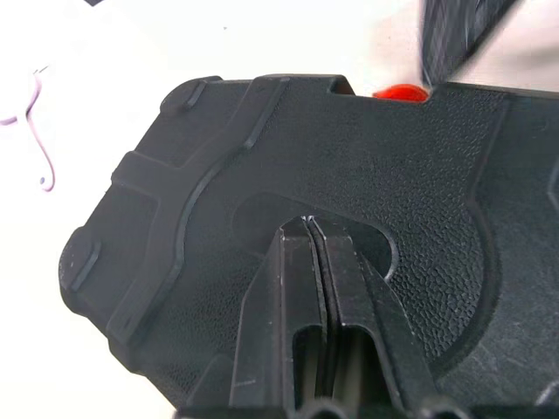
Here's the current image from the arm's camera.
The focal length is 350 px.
(1) I'd like the distance from the camera to the spot at (220, 150). Measure in centimeters. Digits only.
Solution: 14.8
(2) Where along the depth axis is the spot at (458, 378), counting from the camera? Measure in centimeters. Digits only.
Solution: 7.6
(3) camera to the spot at (162, 379) distance pls
Measure in centimeters. Digits only.
Solution: 11.1
(4) Which is the closer of the two, the spot at (289, 257) or the spot at (307, 125)?
Solution: spot at (289, 257)
